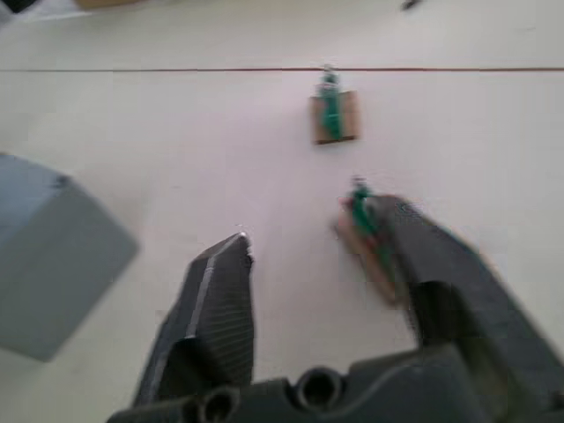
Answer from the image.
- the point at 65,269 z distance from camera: 6 inches
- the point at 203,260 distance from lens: 3 inches
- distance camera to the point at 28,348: 6 inches
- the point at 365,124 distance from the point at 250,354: 7 inches
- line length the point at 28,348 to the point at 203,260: 5 inches
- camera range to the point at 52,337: 6 inches
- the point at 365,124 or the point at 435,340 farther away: the point at 365,124
